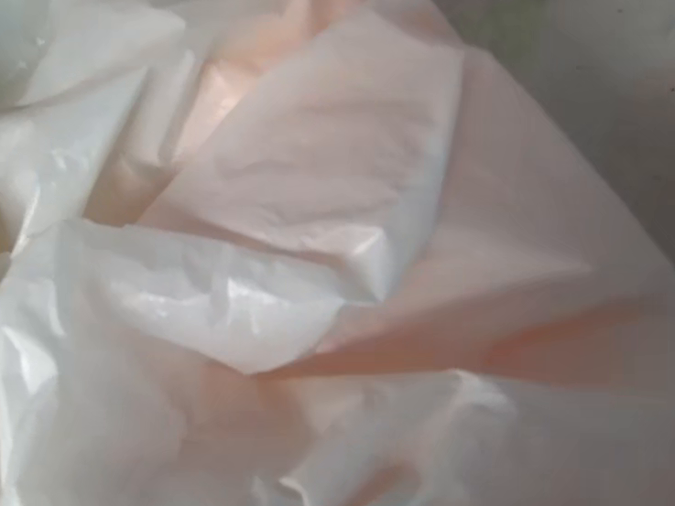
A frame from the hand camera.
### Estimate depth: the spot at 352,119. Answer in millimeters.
The camera is 105 millimeters from the spot at 352,119.

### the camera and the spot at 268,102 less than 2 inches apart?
No

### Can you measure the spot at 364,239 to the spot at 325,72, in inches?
Around 1.2 inches, point to point.

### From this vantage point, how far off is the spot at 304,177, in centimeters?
The spot at 304,177 sits about 10.3 centimeters away.

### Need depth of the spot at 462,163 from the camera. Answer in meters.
I'd estimate 0.106 meters.

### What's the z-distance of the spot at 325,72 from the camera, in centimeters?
I'd estimate 10.9 centimeters.

